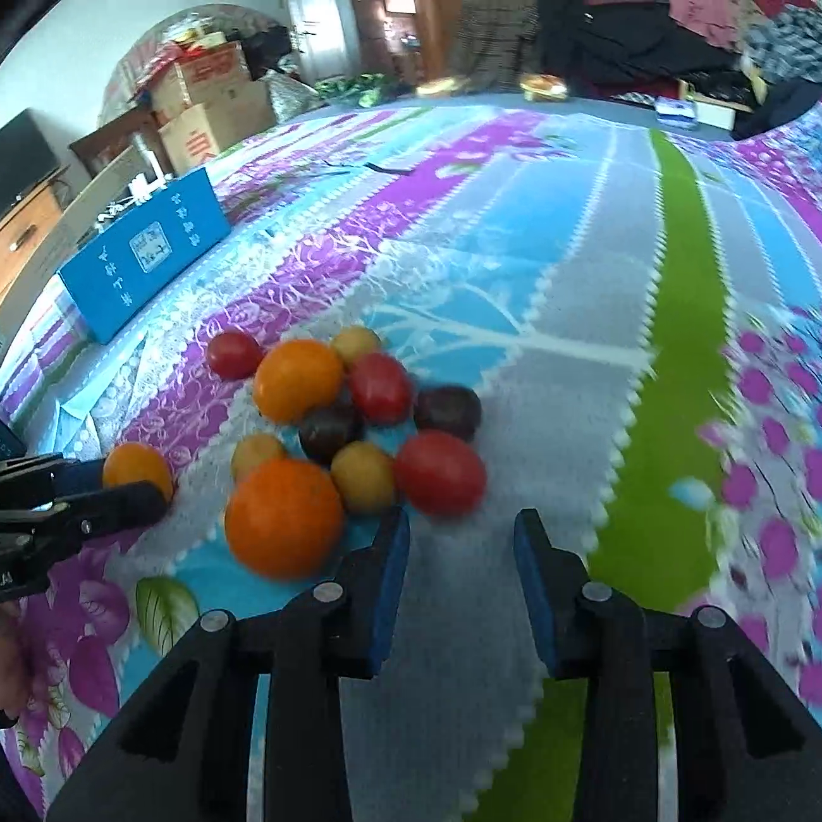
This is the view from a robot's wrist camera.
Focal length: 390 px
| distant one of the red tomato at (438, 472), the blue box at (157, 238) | the blue box |
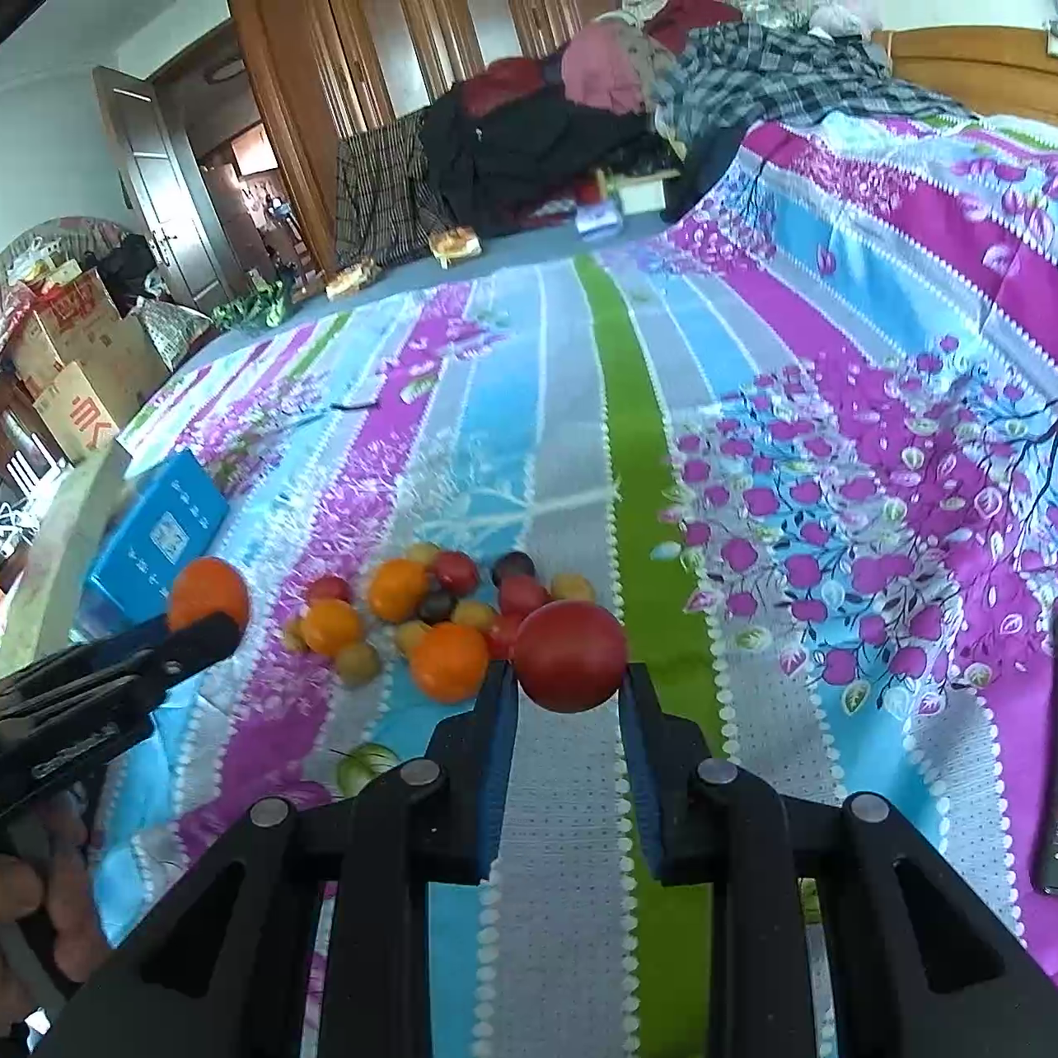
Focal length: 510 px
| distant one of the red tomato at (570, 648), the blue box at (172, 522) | the blue box |
